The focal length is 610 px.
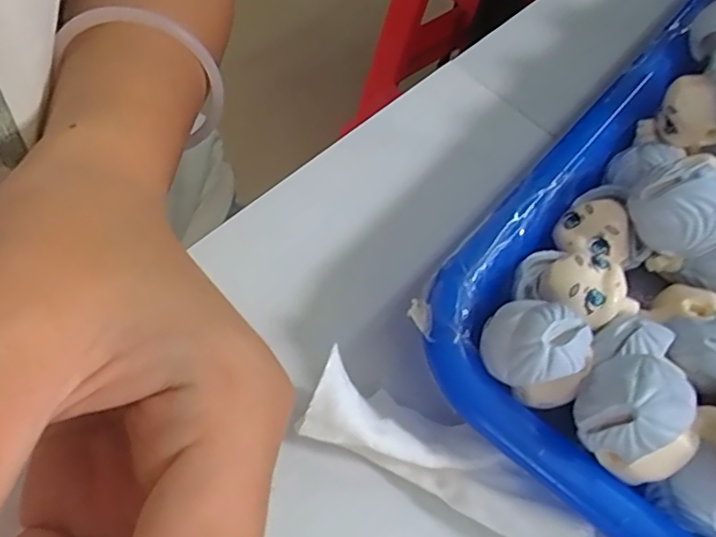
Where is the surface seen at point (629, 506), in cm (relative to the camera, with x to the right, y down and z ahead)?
(5.7, 5.0, 12.8)

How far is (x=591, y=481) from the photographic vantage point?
0.428 ft

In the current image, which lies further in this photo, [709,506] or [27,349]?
[709,506]

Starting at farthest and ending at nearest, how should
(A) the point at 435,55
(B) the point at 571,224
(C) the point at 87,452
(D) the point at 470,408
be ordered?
(A) the point at 435,55 → (B) the point at 571,224 → (D) the point at 470,408 → (C) the point at 87,452

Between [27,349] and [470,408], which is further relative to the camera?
[470,408]

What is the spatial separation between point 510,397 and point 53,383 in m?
0.094

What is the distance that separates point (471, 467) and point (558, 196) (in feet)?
0.249

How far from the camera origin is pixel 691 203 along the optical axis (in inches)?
5.71

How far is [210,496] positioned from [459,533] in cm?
8.3

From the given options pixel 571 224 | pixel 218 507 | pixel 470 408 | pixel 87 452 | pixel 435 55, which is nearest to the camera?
pixel 218 507

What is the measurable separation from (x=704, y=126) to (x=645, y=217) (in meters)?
0.037

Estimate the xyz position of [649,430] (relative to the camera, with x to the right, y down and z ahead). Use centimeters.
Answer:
(5.6, 3.1, 11.8)

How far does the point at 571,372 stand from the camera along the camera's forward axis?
13.0cm

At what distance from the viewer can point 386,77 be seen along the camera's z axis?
997 millimetres

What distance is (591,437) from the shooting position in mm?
127

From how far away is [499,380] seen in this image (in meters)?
0.137

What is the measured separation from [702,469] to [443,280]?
0.222ft

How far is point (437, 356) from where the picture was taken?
141mm

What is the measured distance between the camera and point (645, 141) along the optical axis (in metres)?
0.181

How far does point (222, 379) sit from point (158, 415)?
0.037ft

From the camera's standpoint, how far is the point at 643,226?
0.154 meters

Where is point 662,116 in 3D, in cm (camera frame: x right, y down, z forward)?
(8.8, -4.4, 17.7)

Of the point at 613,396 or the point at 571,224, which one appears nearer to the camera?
the point at 613,396
